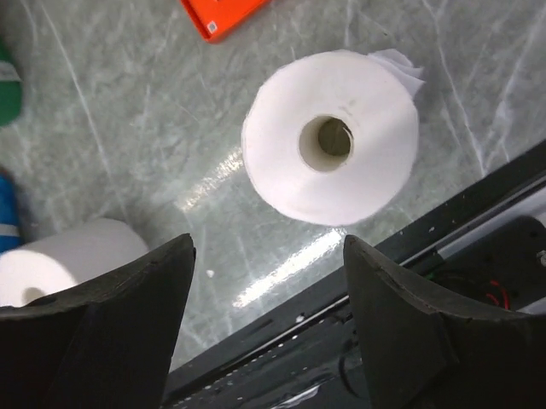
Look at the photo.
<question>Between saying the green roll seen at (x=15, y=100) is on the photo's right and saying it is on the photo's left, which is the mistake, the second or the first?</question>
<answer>The first.</answer>
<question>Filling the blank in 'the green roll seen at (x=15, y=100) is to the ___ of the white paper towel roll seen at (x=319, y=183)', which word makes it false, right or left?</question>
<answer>Right.</answer>
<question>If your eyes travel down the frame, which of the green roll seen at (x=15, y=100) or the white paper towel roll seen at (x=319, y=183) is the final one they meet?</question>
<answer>The white paper towel roll.</answer>
